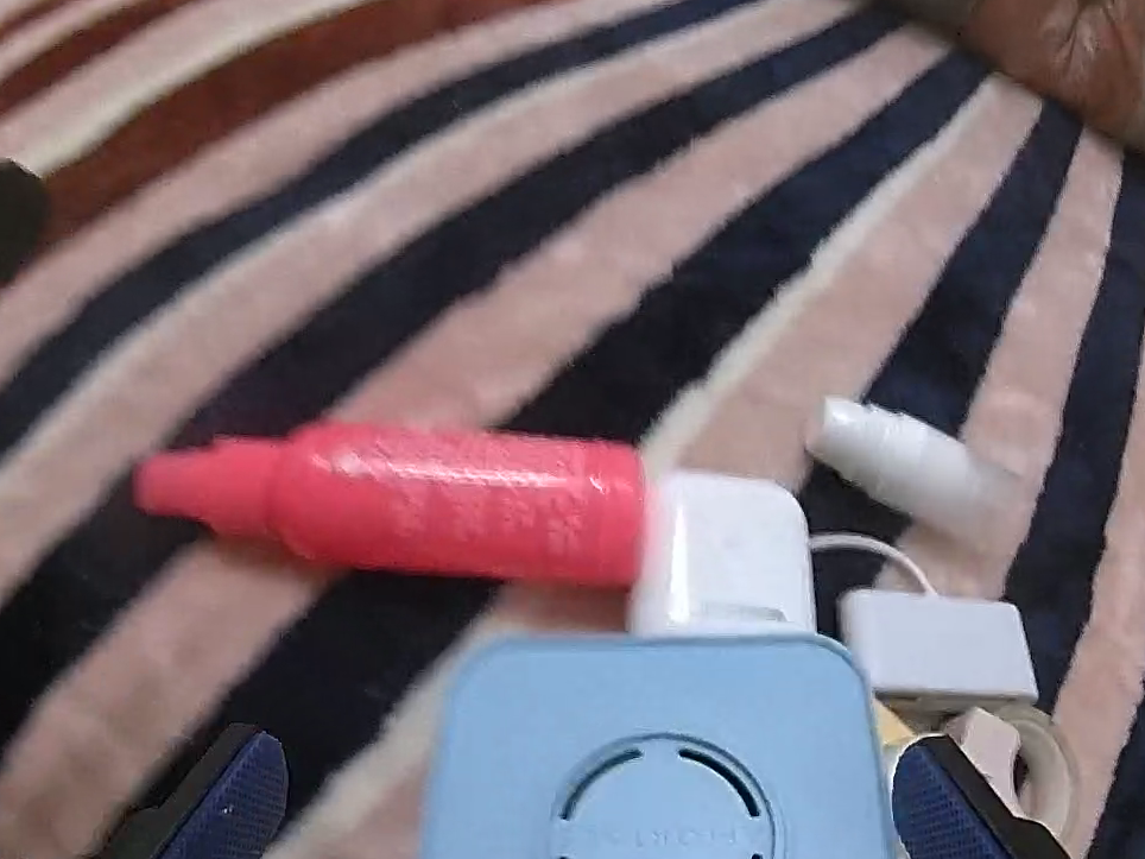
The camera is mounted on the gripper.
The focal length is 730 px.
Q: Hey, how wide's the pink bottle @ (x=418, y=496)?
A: Approx. 3.1 centimeters
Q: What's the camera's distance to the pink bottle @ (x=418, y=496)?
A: Approx. 14.8 centimeters
